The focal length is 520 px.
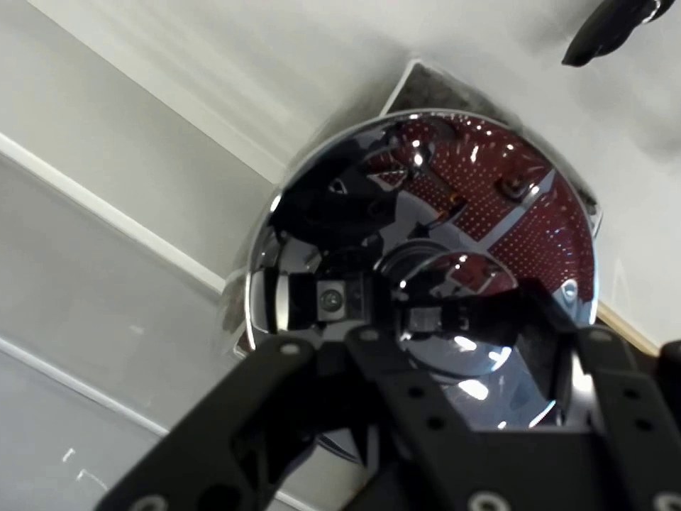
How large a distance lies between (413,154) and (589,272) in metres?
0.077

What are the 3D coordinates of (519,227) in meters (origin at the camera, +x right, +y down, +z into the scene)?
(0.062, -0.010, 0.179)

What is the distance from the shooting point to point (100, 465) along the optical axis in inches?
11.82

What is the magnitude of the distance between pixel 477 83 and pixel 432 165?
16.5 cm

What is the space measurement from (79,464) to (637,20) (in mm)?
362

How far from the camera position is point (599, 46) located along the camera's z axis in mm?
243

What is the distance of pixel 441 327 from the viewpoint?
0.171 meters

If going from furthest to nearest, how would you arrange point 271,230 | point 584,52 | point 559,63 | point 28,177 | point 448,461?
point 28,177 → point 559,63 → point 584,52 → point 271,230 → point 448,461

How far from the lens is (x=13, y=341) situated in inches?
11.70

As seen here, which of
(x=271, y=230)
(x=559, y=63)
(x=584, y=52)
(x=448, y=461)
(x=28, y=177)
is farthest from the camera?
(x=28, y=177)

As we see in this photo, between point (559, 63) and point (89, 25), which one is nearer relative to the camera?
point (559, 63)

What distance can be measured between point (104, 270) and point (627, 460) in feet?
1.073

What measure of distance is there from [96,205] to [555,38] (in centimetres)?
29.6

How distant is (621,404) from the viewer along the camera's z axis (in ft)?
0.301

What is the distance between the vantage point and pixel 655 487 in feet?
0.231

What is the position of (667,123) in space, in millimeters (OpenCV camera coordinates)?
(188, -76, 294)

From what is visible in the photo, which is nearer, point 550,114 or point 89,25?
point 550,114

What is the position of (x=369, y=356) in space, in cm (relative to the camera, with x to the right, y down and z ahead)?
(0.6, 2.3, 11.6)

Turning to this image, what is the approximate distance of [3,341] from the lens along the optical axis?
0.968 ft

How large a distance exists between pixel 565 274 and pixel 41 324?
0.284 meters

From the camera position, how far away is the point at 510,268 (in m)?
0.181

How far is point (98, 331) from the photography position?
32.2 cm

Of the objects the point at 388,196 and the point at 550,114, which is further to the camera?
the point at 550,114
